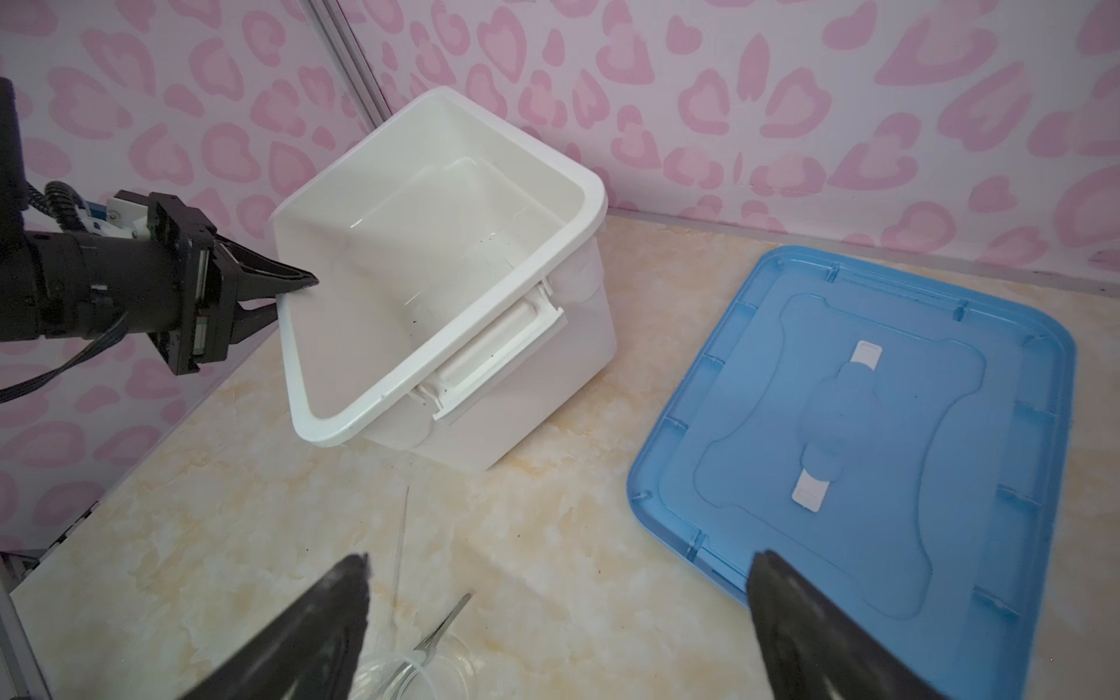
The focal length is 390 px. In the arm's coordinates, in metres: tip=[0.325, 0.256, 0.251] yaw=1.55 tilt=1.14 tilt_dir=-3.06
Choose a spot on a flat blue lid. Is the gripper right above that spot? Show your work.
Flat blue lid: pixel (970, 339)
Going straight down, the gripper lands at: (630, 644)
Offset right in the picture ≈ 0.322 m
Offset up in the picture ≈ 0.198 m
Picture right, in the arm's axes = (cos(yaw), sin(yaw)) = (cos(1.55), sin(1.55)) = (0.021, 1.000)
Picture up, in the arm's axes = (-sin(yaw), cos(yaw)) = (-1.000, 0.021)
Move = offset right × picture right + offset up × picture up = 0.322 × (0.021, 1.000) + 0.198 × (-1.000, 0.021) = (-0.191, 0.326) m
Target = tip + move = (0.325, 0.256) + (-0.191, 0.326) = (0.134, 0.582) m
Distance to move = √((-0.191)² + 0.326²) = 0.378 m
Lined up (within 0.02 m)? 0.378 ≥ 0.02, so no
